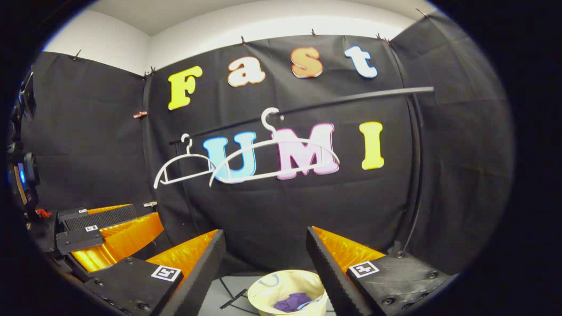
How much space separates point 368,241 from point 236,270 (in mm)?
1034

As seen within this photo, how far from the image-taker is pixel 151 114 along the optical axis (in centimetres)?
88.3

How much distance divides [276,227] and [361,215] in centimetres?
52.8

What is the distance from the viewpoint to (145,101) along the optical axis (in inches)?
34.73

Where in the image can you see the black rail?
(345, 100)

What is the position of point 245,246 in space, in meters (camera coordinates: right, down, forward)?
(-0.221, 0.681, 0.998)

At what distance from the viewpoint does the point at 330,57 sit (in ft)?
2.841

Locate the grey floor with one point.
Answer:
(239,315)

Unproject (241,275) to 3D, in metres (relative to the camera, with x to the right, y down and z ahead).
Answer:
(-0.289, 1.109, 1.077)

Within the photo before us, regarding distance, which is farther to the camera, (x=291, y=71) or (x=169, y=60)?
(x=169, y=60)

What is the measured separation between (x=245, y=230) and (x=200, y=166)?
1.755 ft

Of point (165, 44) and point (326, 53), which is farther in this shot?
point (165, 44)

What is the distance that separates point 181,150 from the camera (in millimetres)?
870

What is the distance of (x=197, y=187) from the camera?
937 millimetres

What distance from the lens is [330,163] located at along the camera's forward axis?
899 mm

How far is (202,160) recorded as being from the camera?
906 millimetres

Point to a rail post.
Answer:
(419, 164)

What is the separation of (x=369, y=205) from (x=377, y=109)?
25.53 inches

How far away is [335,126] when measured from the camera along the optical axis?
885mm

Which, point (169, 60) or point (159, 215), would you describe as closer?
point (159, 215)
